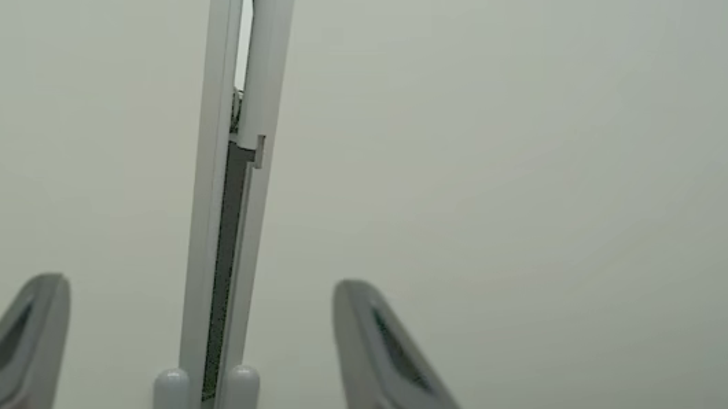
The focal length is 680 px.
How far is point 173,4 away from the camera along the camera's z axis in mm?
586

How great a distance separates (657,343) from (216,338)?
0.587m

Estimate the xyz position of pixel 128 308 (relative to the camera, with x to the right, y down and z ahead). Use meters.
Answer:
(-0.237, 0.104, 0.645)

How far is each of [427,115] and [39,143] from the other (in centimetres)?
38.4

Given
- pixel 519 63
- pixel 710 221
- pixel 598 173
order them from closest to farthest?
pixel 519 63, pixel 598 173, pixel 710 221

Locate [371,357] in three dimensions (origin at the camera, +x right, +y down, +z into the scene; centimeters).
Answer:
(0.1, 2.0, 8.7)

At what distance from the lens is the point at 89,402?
0.656 m

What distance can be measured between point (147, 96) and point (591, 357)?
0.649 m

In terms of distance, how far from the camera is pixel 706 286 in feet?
3.136

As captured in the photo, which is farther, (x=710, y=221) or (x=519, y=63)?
(x=710, y=221)

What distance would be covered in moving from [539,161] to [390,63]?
21.1 cm

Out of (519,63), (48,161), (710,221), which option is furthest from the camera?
(710,221)

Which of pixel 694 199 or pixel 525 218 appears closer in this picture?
pixel 525 218

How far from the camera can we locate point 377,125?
70.0cm

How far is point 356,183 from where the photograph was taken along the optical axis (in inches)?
27.97

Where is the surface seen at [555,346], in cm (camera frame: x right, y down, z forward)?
(23.1, 17.8, 89.0)

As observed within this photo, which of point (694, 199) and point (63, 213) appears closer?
point (63, 213)

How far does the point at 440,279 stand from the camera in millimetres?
789

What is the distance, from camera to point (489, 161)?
76.4 centimetres

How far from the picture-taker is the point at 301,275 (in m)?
0.719

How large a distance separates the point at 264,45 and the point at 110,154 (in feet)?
0.576

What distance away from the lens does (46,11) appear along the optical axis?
540 millimetres

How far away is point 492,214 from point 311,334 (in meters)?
0.238
